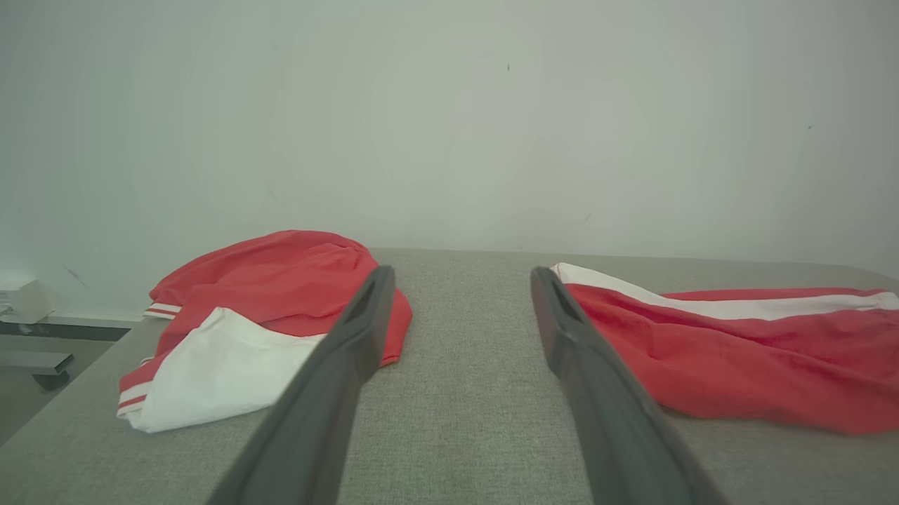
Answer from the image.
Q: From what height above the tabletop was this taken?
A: 20.9 centimeters
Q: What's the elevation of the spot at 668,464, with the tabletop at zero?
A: 15.5 centimeters
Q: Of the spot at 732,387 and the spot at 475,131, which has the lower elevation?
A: the spot at 732,387
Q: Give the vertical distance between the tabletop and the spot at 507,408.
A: 0.0 centimeters
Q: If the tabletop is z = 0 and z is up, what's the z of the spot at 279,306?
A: 3.4 centimeters
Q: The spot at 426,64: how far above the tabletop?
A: 21.8 centimeters
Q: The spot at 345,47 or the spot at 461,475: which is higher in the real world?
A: the spot at 345,47
